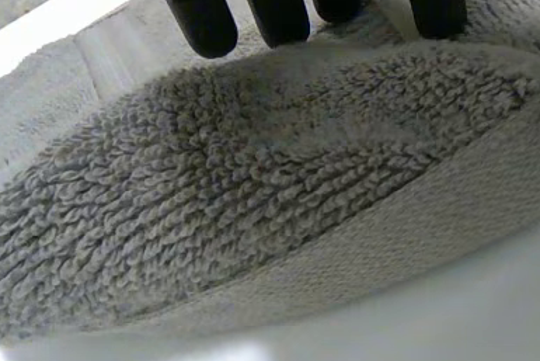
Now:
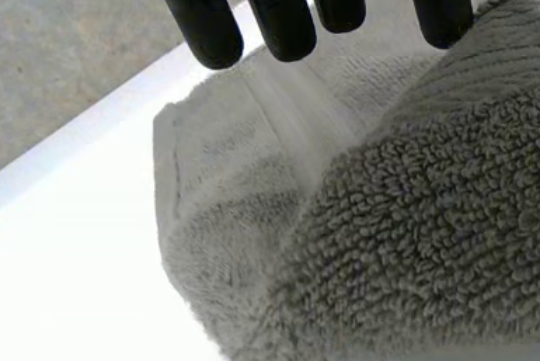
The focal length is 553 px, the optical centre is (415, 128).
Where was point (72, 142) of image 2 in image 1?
out of view
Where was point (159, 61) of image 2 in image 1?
[2, 30]
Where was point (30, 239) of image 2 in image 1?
out of view
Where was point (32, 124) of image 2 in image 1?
out of view
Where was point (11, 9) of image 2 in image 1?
out of view
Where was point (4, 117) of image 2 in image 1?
out of view
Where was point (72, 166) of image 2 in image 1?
out of view
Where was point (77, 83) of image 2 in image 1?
out of view
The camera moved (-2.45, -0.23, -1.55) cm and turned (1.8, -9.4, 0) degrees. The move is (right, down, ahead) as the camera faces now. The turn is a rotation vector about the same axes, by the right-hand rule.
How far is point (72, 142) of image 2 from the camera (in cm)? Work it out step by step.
Same point in image 1: out of view, so can't triangulate
Depth ≈ 52.1 cm
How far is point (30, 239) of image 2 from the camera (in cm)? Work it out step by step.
Same point in image 1: out of view, so can't triangulate
Depth ≈ 39.2 cm
